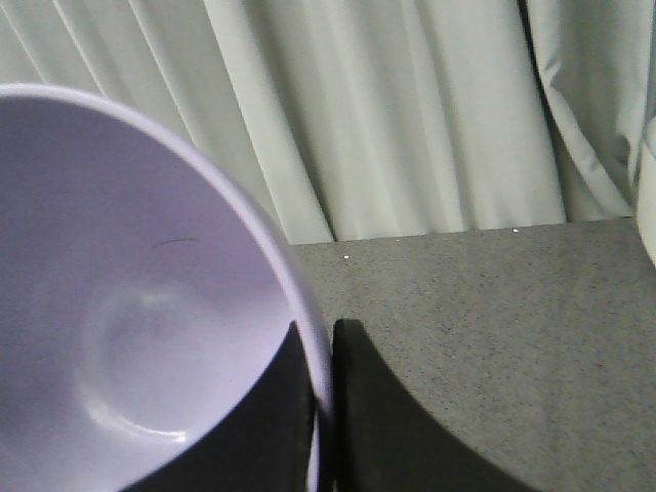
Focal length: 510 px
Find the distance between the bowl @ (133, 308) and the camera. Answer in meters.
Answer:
0.174 meters
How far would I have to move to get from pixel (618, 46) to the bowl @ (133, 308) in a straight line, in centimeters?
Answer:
68.8 centimeters
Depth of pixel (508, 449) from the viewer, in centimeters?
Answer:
50.2 centimeters
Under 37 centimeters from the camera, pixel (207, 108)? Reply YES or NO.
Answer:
NO
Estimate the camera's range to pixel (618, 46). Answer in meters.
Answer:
0.641 meters
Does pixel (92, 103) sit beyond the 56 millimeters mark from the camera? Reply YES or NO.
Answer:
YES
